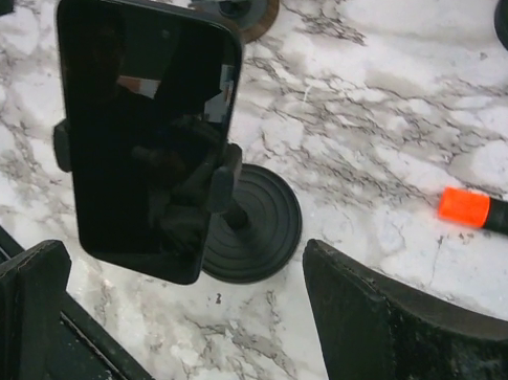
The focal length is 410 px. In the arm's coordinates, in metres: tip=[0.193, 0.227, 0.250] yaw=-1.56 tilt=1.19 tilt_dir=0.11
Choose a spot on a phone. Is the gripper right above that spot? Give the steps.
Phone: pixel (150, 68)
Spot straight below the gripper: (256, 296)
Offset right in the picture ~ -0.007 m
Offset up in the picture ~ 0.065 m
Picture right, in the arm's axes = (cos(yaw), sin(yaw)) = (cos(-1.56), sin(-1.56)) = (0.011, -1.000)
Picture up, in the arm's axes = (-sin(yaw), cos(yaw)) = (1.000, 0.011)
Move = offset right * picture right + offset up * picture up = -0.007 * (0.011, -1.000) + 0.065 * (1.000, 0.011) = (0.065, 0.008) m
Target = tip + move = (0.193, 0.227) + (0.065, 0.008) = (0.258, 0.235) m
Distance to move = sqrt(0.065**2 + 0.008**2) = 0.065 m
Lined up (within 0.02 m)? 0.065 >= 0.02, so no
